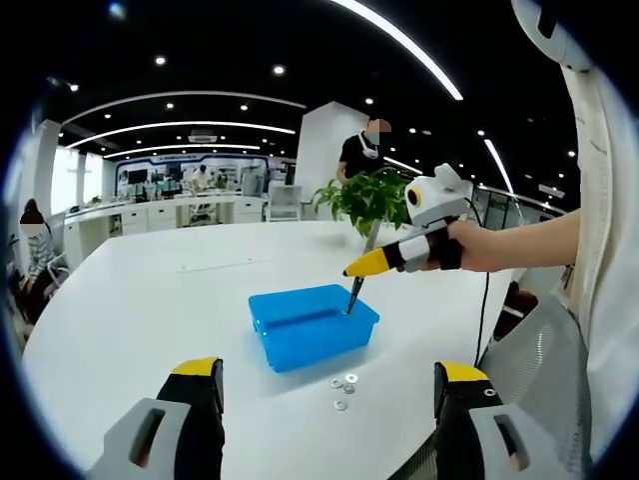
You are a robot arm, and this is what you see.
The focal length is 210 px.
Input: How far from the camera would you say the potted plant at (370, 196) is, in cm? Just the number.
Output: 69.4
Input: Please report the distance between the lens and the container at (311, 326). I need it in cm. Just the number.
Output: 33.8
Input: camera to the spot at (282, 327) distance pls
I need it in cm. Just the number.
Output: 32.2
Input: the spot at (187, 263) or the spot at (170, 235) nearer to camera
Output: spot at (187, 263)
